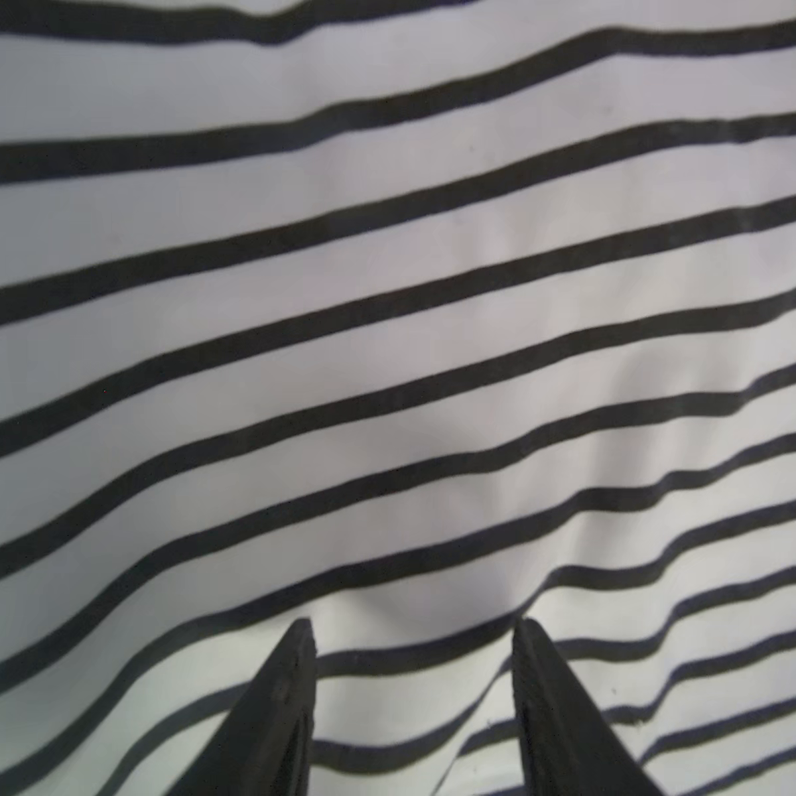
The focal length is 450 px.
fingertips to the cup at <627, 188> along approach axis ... Not in this picture.
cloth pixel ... <414, 310>
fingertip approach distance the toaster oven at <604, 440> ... No toaster oven in this image.
